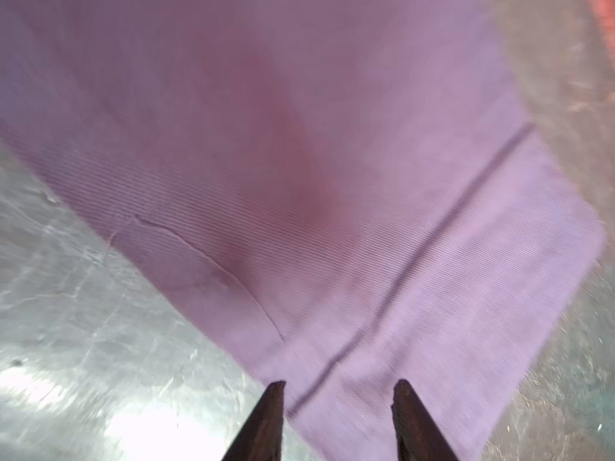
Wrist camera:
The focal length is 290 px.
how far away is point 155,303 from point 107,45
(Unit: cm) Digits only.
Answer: 10.9
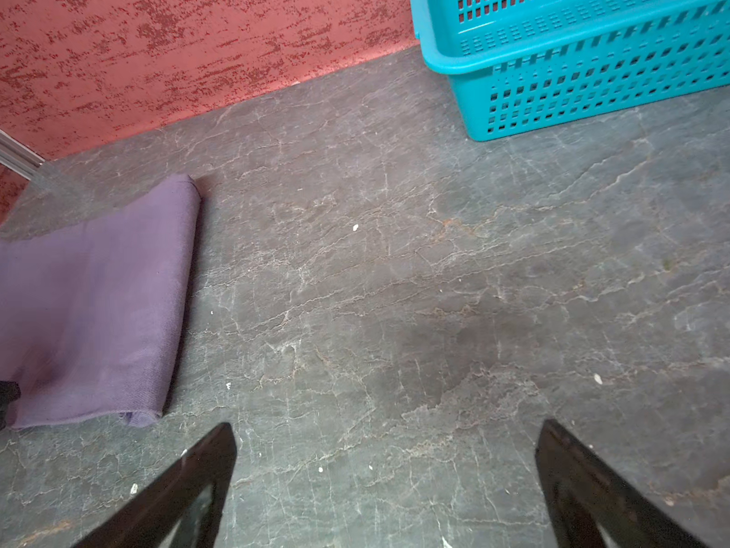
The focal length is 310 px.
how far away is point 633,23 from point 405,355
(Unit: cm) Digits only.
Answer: 26.3
